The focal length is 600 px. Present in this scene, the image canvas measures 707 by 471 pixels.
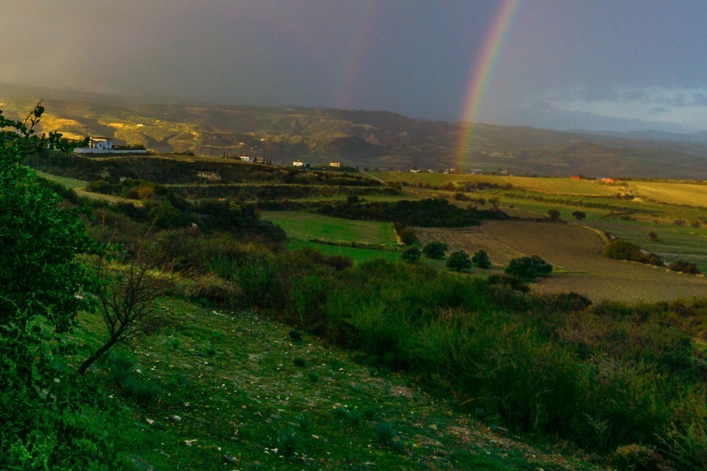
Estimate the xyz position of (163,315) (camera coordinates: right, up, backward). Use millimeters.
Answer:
(-4266, -1754, -13072)

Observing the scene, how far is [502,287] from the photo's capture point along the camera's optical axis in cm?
2926

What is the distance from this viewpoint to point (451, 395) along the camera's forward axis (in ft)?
43.5

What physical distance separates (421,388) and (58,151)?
11514 millimetres

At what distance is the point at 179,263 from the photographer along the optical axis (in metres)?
21.3

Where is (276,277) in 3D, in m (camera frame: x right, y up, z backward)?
(-2.73, -1.29, -20.18)

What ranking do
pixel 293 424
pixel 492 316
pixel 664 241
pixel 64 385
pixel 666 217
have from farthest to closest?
pixel 666 217 > pixel 664 241 > pixel 492 316 > pixel 293 424 > pixel 64 385

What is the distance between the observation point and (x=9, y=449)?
1853 mm

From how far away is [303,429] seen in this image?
8.56 meters

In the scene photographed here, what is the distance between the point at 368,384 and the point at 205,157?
6487cm

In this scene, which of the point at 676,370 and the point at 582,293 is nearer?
the point at 676,370

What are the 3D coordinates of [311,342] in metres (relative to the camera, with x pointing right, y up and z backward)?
(-1.26, -2.55, -15.85)

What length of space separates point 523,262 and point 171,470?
3468 cm

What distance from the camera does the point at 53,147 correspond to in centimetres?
287

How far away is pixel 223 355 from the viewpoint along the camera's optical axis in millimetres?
11640

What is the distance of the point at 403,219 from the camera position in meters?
53.8

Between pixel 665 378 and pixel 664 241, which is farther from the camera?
pixel 664 241

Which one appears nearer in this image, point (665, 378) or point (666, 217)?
point (665, 378)

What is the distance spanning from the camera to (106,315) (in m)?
5.41

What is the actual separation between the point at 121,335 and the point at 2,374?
455cm

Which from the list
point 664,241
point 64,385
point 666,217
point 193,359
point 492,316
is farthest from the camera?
point 666,217

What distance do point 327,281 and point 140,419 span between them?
1294 centimetres

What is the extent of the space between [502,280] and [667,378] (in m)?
18.3
